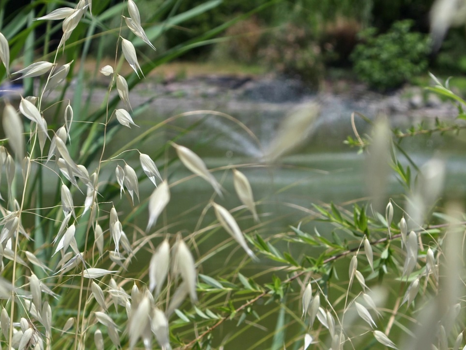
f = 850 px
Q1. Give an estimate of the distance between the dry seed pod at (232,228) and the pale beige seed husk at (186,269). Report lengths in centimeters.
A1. Approx. 2.6 cm.

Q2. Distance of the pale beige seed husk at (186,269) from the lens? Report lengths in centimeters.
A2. Approx. 30.4 cm.

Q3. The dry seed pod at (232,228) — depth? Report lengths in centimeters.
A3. Approx. 31.9 cm.

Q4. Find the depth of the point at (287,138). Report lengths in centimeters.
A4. Approx. 32.2 cm.

